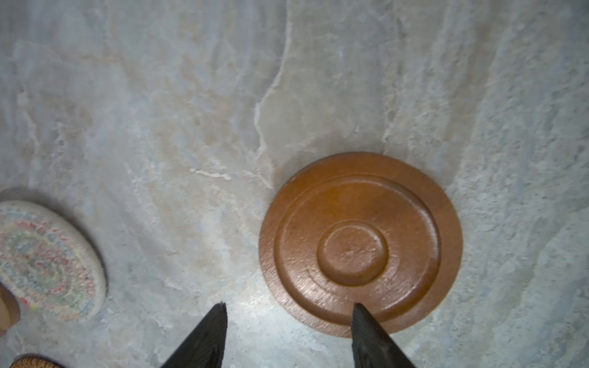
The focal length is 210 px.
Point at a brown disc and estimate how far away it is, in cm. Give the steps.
Location: (360, 235)
Opposite edges: (259, 252), (461, 234)
Span in pixels = sqrt((461 - 259)^2 + (252 - 234)^2) = 203 px
Real span: about 10.9 cm
Depth = focal length * real span / span in pixels = 210 * 10.9 / 203 = 11.3 cm
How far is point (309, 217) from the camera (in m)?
0.118
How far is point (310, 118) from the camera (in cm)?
11.0
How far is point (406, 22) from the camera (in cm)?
9.3
